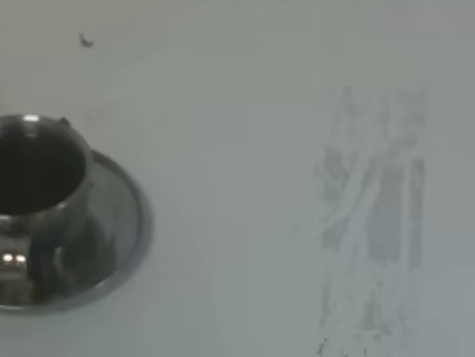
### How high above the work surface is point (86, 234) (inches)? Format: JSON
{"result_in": 0.7}

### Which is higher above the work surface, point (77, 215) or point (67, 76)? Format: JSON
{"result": "point (77, 215)"}

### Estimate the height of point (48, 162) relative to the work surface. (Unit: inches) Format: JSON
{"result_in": 1.3}

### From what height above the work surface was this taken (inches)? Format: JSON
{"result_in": 13.7}

